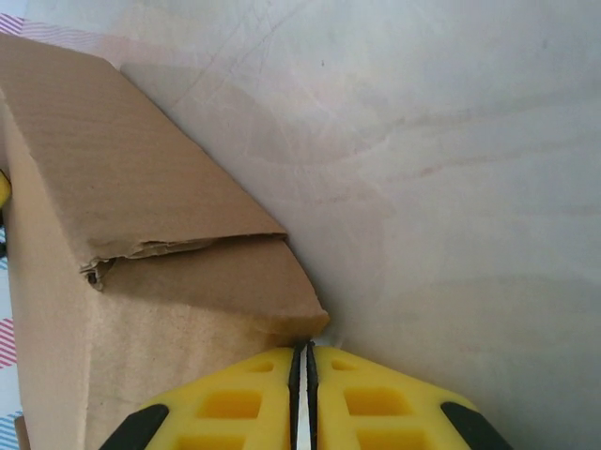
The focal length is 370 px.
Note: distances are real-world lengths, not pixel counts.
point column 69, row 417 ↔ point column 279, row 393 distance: 7.1 cm
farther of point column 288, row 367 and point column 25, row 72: Point column 25, row 72
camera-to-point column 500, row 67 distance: 6.0 cm
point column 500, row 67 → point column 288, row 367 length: 6.7 cm
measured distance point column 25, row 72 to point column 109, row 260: 10.9 cm
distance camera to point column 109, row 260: 7.4 cm
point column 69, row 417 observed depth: 9.9 cm
